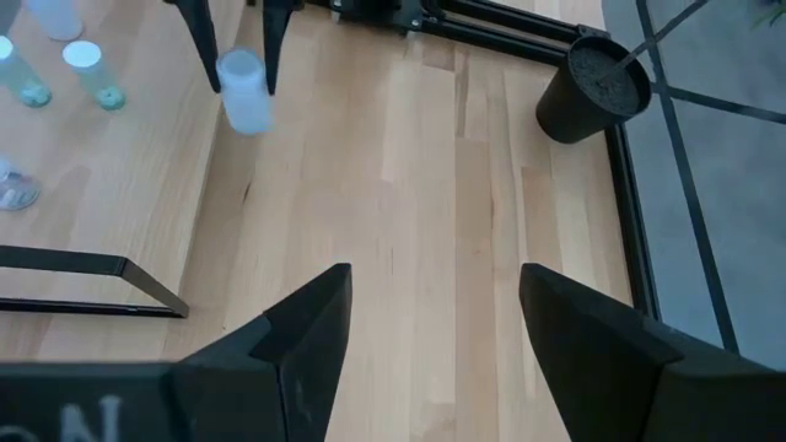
Question: If we only count the gripper's forward direction, how far is the white bottle at pixel <241, 66> from the fingertips? Tell me briefly.
Answer: About 18.5 cm, forward only.

Question: Does reaching the white bottle at pixel <241, 66> mean moving the hand left or right? Tell me briefly.
Answer: Going by the photo, left.

Question: in gripper frame, up/down to the white bottle at pixel <241, 66>? Answer in a sentence.
Answer: Offset is 5.9 cm up.

Question: Is the small whitish bottle at pixel <20, 189> rightward of where the gripper currently is?
Answer: no

